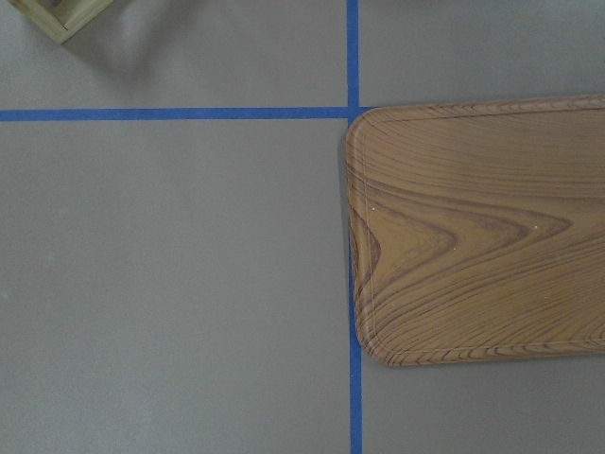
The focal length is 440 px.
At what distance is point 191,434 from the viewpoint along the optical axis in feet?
1.191

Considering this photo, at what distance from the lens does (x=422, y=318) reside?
34.9 centimetres

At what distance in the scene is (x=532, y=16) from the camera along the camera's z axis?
37.0 centimetres

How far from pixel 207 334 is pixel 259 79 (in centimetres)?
21.7

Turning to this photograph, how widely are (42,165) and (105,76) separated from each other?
0.302 ft

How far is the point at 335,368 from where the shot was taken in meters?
0.363

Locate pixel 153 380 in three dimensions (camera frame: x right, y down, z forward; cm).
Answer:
(-12.4, 12.5, 36.4)

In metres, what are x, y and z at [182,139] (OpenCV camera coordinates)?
(-0.100, -0.075, 0.368)

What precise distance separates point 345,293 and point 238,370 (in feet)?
0.357

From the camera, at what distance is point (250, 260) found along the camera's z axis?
1.199ft

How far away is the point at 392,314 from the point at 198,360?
0.164m

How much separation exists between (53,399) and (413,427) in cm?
29.9

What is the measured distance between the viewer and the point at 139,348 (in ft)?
1.196

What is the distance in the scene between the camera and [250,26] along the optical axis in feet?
1.217

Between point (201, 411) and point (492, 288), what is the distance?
10.09 inches

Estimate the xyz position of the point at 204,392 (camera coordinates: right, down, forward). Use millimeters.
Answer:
(-81, 134, 363)

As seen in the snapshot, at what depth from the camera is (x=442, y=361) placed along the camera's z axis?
13.76 inches

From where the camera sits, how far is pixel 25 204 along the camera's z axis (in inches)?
14.45
